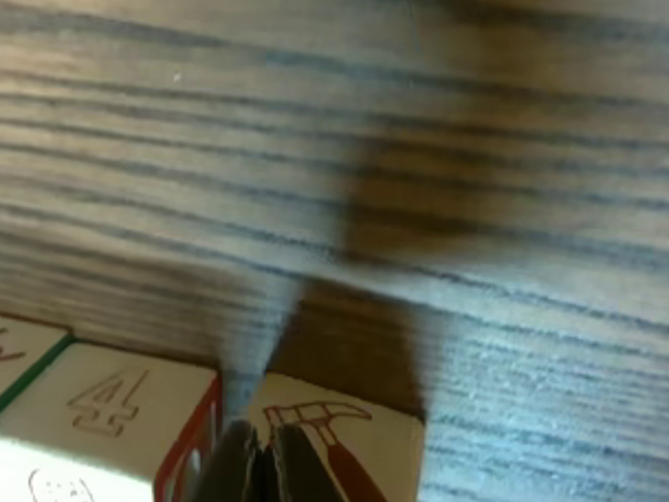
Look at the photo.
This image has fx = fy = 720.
### Estimate the distance that separates point (568, 386) and the hammer-picture block at (346, 454). I need it in millimetres.
37 millimetres

### distance point (546, 322) and point (639, 258)
I need it in millimetres.
16 millimetres

### What's the camera depth reading for the hammer-picture block at (346, 454)? I need it in millimetres.
112 millimetres

### Tell me the distance between point (271, 410) and point (538, 333). I need it in millimetres.
44 millimetres

### If I'm looking through this camera, how far away is point (546, 322)? I need it in millimetres.
114 millimetres

### distance camera point (538, 333)
I need it in millimetres.
115 millimetres

